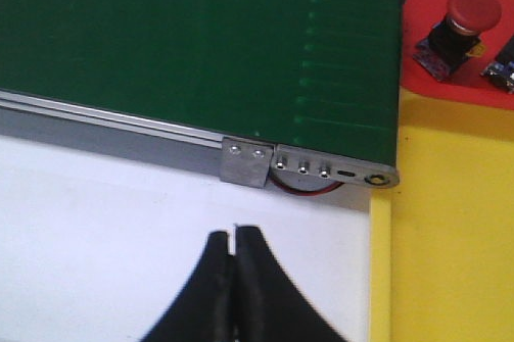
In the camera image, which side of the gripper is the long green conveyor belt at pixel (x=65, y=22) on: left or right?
left
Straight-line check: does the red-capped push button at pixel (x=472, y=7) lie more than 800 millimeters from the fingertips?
no
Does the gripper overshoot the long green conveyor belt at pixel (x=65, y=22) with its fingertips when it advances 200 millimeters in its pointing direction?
no
